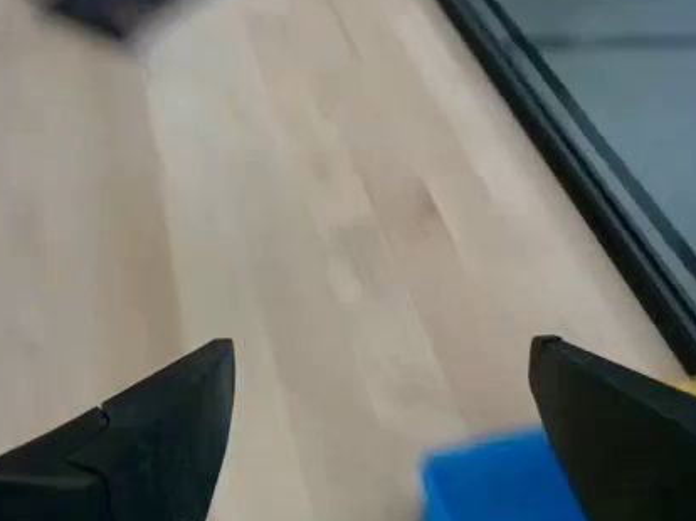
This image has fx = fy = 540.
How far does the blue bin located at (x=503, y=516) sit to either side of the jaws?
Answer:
right: 7.6 cm
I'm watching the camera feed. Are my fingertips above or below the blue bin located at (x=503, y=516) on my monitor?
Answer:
above
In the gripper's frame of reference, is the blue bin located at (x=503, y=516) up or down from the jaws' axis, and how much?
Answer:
down: 15.6 cm
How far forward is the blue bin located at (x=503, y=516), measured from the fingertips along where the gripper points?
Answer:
11.3 cm
